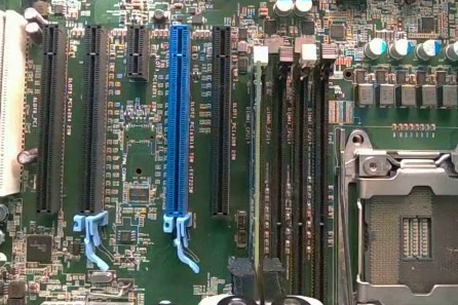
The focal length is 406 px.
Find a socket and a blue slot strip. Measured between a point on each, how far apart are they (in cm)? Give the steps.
Socket: pixel (420, 229), depth ≈ 19.4 cm
Blue slot strip: pixel (180, 120), depth ≈ 19.1 cm
Difference across the image ≈ 12.7 cm
Depth difference = 19.4 − 19.1 = 0.3 cm
Distance = √(difference across the image² + depth difference²) = √(12.7² + 0.3²) = 12.7 cm
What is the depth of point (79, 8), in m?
0.202
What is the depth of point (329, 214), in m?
0.195
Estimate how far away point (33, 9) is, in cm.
19.1
